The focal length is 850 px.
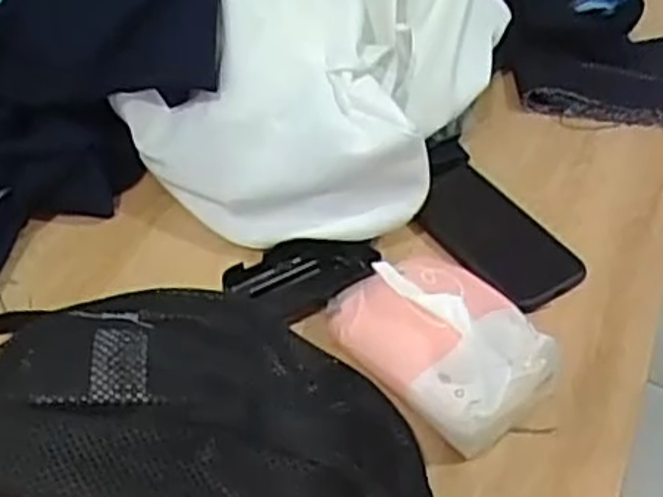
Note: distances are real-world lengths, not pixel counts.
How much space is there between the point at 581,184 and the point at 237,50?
30.2 cm

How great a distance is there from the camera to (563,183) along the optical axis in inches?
27.89

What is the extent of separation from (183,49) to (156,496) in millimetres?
311

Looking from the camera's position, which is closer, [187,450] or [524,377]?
[187,450]

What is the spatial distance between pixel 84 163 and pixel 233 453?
0.882 ft

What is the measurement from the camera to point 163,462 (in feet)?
1.451

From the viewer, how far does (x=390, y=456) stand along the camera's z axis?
46.2 centimetres

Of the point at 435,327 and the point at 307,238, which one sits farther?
the point at 307,238

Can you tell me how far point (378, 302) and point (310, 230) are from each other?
0.088 m

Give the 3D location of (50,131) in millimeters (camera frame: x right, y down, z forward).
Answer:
(-192, -80, 576)

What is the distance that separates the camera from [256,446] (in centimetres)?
43.9

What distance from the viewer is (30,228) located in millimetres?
616

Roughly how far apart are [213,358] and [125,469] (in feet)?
0.250

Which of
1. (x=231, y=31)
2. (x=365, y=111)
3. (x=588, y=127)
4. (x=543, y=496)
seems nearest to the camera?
(x=543, y=496)

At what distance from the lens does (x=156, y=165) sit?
0.627m

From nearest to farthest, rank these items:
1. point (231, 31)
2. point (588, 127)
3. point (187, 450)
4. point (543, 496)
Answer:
point (187, 450)
point (543, 496)
point (231, 31)
point (588, 127)

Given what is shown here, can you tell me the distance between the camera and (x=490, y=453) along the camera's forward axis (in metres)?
0.524

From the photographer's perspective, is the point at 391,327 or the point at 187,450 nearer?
the point at 187,450

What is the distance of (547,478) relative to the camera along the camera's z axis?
1.693 feet

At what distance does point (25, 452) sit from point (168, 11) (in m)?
0.315

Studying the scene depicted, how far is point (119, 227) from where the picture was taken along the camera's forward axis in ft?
2.065

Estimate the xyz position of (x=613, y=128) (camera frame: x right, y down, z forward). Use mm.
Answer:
(254, -108, 783)

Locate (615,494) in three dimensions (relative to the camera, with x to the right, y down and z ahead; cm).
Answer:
(16.7, 14.5, 51.1)
